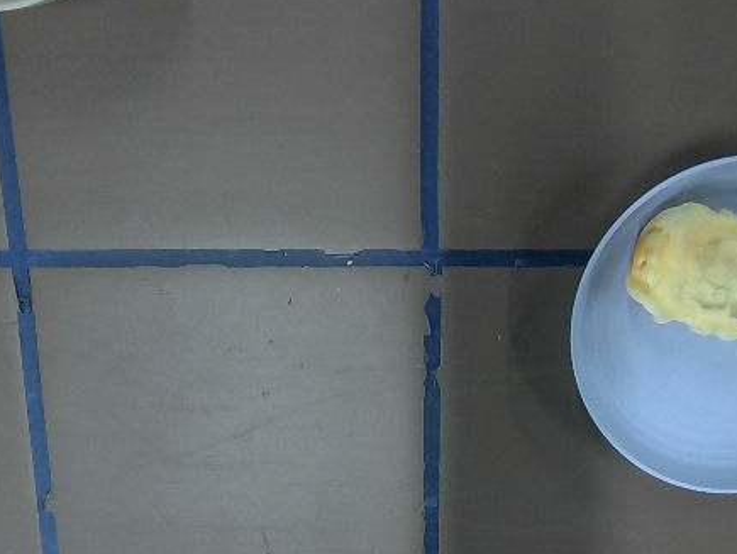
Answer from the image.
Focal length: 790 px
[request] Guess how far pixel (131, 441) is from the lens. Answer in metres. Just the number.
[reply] 0.488
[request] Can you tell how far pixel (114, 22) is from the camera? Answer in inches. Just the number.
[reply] 17.6
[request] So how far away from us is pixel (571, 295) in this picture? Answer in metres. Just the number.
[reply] 0.460
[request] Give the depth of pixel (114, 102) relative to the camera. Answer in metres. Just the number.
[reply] 0.454
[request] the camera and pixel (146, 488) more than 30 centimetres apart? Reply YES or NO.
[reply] YES.
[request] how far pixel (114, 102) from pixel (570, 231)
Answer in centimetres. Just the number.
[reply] 26.7
